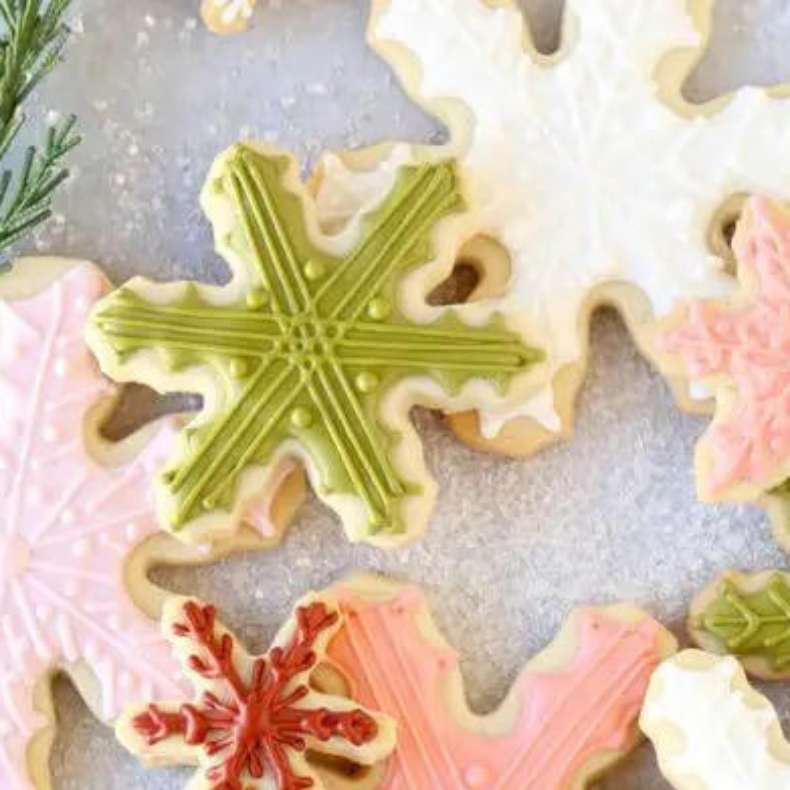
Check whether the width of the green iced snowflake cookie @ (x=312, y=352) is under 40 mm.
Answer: No
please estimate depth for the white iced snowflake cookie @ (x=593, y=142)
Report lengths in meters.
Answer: Close to 0.639 m.
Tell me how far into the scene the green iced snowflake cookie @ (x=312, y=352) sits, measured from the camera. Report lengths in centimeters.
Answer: The depth is 62.1 cm.
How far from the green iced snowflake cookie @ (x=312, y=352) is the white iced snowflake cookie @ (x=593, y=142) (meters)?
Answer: Roughly 0.074 m.
